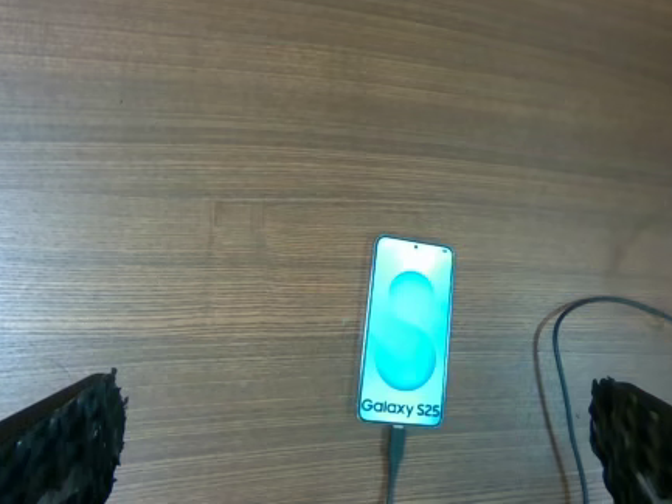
The side offset from the fingertips to the phone at [408, 307] works out to 34 mm to the right.
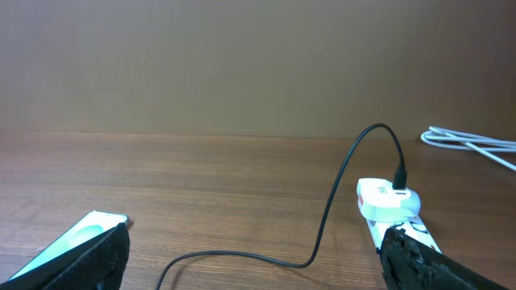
The side offset from the fingertips to the phone at [97, 221] works out to 224 mm to the left.
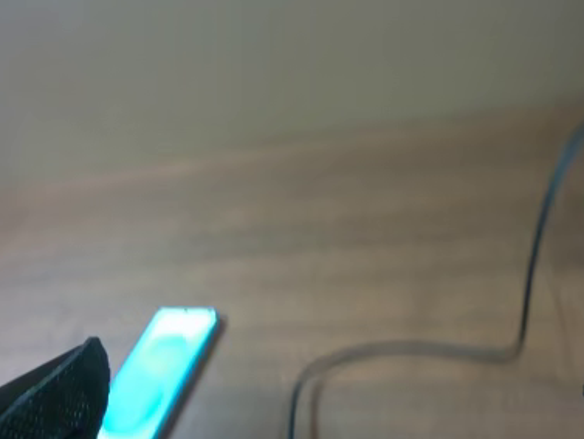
The side offset from the fingertips to the phone at [164, 363] works out to 157 mm to the left.
